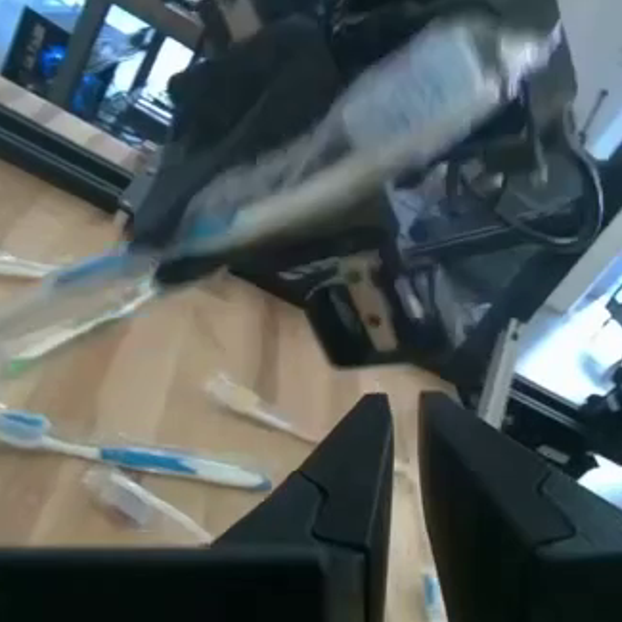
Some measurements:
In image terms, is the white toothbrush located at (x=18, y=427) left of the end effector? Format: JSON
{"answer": true}
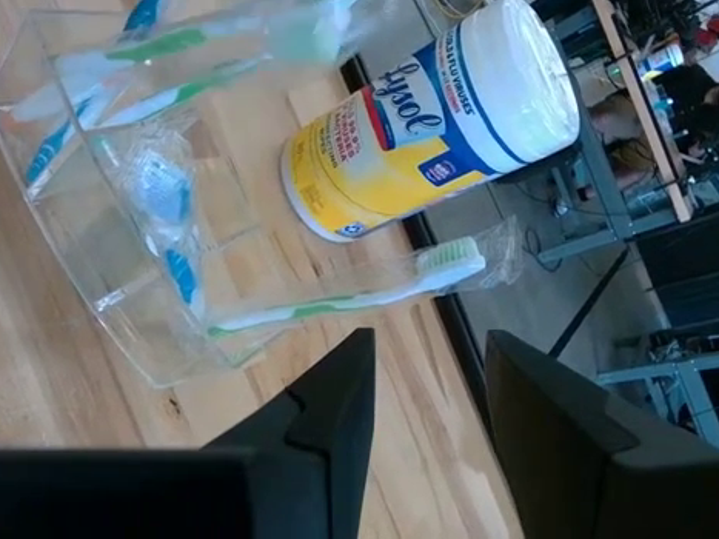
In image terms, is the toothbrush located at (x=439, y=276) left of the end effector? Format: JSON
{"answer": false}
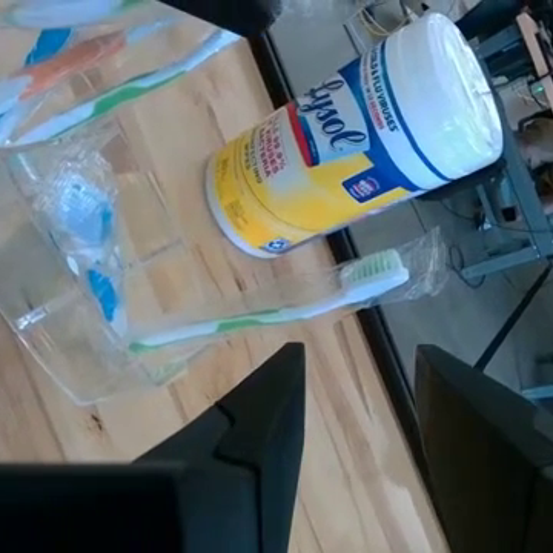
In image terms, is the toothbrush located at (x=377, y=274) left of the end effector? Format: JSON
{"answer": false}
